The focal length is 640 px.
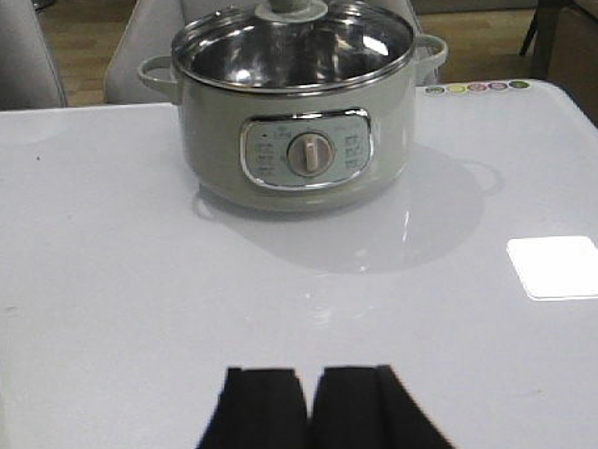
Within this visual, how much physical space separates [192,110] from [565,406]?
39.5 cm

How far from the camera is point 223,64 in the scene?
0.629 m

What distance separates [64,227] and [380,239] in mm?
310

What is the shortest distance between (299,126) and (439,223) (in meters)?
0.172

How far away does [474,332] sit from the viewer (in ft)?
1.631

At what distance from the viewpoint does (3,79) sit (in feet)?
2.991

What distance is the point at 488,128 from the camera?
2.537 ft

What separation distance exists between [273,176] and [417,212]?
6.10 inches

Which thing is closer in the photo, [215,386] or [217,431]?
[217,431]

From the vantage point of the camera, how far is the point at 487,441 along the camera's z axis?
16.43 inches

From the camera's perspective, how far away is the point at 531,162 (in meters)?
0.706

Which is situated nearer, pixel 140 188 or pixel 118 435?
pixel 118 435

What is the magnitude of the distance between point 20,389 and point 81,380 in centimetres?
4.4

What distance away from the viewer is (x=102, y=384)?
1.564ft

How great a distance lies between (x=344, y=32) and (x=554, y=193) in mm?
266

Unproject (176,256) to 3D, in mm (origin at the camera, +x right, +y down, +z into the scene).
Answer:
(-113, 30, 597)

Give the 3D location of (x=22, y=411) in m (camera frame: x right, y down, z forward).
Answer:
(-0.196, 0.133, 0.459)

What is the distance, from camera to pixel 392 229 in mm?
618

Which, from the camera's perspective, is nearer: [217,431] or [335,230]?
[217,431]

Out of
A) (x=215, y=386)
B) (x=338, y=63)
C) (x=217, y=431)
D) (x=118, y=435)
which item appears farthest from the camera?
(x=338, y=63)

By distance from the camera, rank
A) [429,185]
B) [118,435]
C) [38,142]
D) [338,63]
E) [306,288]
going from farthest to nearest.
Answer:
[38,142] → [429,185] → [338,63] → [306,288] → [118,435]

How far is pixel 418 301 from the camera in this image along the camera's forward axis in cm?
52.9

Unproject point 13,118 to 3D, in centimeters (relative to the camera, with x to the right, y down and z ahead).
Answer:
(-36.4, -13.5, 83.7)
